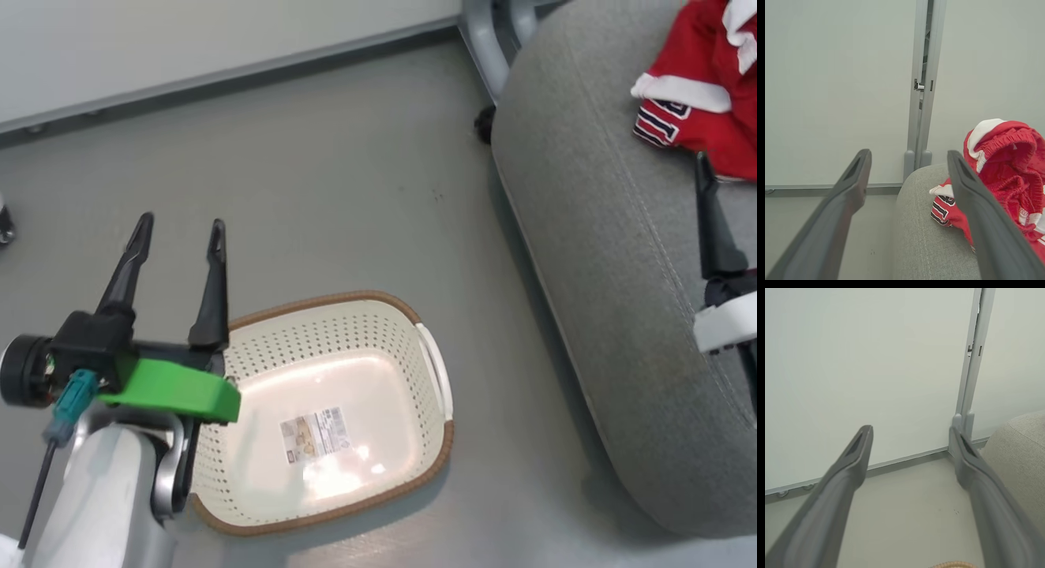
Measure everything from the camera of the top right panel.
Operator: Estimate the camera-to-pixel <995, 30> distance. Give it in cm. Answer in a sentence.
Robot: Pixel <995, 30> lies at roughly 56.9 cm from the camera.
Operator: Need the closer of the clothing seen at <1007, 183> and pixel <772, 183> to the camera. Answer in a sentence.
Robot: For the clothing seen at <1007, 183> versus pixel <772, 183>, closer to the camera is the clothing seen at <1007, 183>.
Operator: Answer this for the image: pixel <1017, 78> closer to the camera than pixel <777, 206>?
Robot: yes
